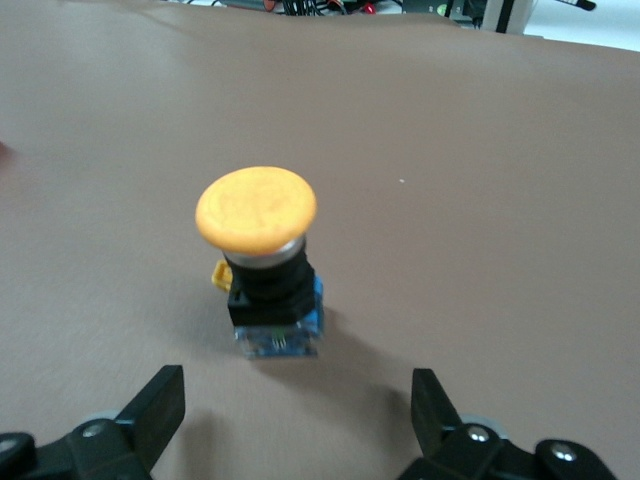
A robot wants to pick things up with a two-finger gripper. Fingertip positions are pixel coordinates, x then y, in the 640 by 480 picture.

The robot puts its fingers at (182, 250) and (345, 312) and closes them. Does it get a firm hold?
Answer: Yes

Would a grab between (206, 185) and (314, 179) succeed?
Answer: No

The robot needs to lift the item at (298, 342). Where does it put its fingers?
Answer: [[184, 283], [347, 247]]

